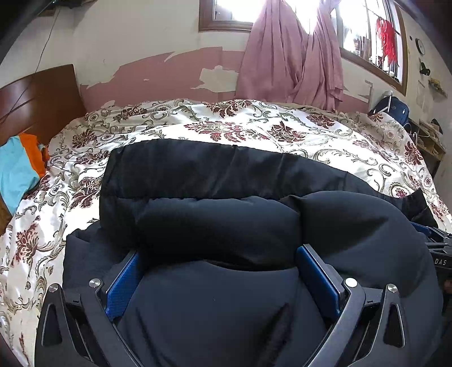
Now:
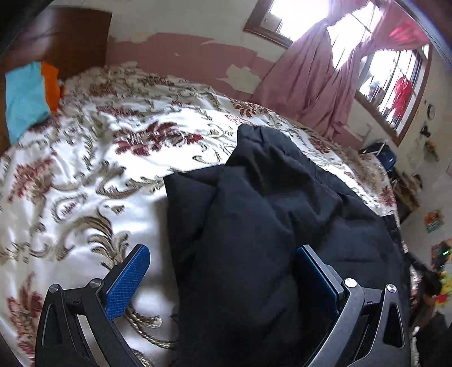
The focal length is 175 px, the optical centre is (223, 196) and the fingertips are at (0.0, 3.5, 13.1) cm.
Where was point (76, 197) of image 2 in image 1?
[52, 254]
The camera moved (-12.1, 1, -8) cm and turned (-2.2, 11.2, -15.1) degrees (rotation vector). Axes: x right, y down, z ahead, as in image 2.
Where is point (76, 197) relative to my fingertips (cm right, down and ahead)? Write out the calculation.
Match in image 1: (52, 254)
Lens distortion: too large to triangulate
Estimated depth ≈ 19.4 cm
Right of the camera ≈ -22.1 cm
Down from the camera ≈ 0.0 cm
Offset = (right, down, depth) - fingertips = (-22.1, 0.0, 19.4) - (0.0, 3.5, 13.1) = (-22.1, -3.5, 6.3) cm
Between the fingers? no
